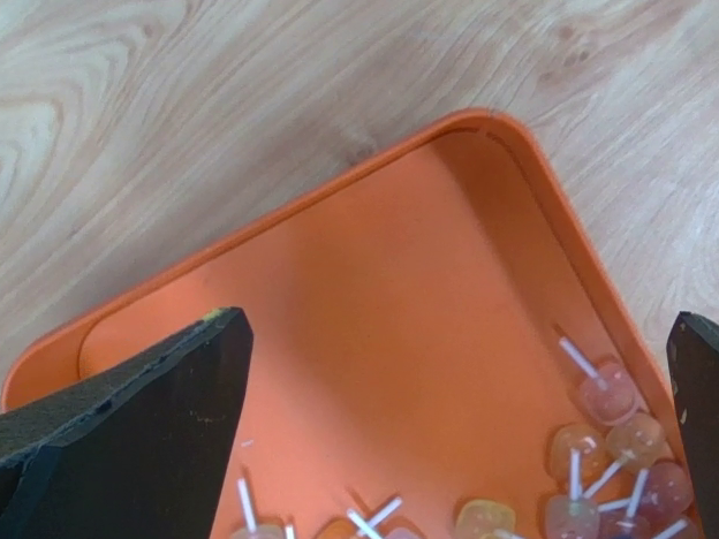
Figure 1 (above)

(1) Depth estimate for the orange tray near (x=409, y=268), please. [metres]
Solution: 0.288 m
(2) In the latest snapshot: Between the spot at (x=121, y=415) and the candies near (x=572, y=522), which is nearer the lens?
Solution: the spot at (x=121, y=415)
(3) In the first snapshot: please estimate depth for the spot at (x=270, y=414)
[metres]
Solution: 0.295 m
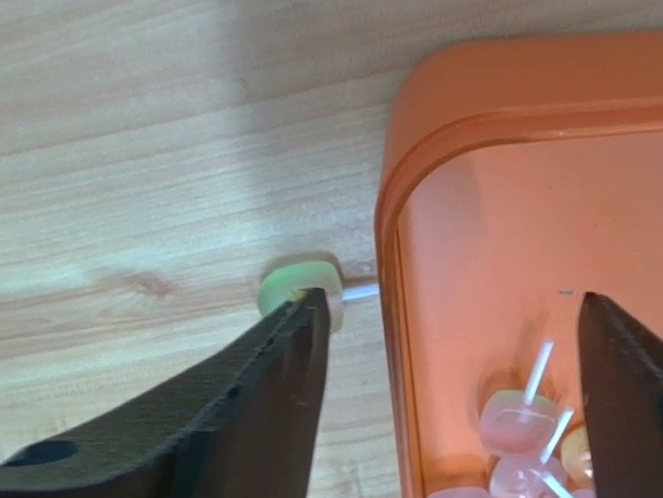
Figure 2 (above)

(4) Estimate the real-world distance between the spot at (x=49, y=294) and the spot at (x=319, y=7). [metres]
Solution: 0.107 m
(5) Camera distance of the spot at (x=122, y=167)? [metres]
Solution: 0.199 m
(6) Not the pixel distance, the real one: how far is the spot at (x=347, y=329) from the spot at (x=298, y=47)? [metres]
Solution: 0.078 m
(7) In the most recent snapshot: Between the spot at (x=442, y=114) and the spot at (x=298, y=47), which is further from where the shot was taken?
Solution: the spot at (x=298, y=47)
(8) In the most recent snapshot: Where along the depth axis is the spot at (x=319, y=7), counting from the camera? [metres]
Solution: 0.175 m
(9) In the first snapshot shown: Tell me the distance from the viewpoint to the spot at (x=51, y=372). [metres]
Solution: 0.267 m
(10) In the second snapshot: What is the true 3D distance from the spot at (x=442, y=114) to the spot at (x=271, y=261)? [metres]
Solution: 0.086 m
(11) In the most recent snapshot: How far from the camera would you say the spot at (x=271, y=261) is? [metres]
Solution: 0.207 m
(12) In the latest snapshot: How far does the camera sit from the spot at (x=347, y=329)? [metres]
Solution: 0.214 m
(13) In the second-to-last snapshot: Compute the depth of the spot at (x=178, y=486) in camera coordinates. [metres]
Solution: 0.118 m
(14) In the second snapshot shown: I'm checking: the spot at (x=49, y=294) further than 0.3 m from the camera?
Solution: no
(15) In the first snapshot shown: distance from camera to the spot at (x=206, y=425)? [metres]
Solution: 0.130 m
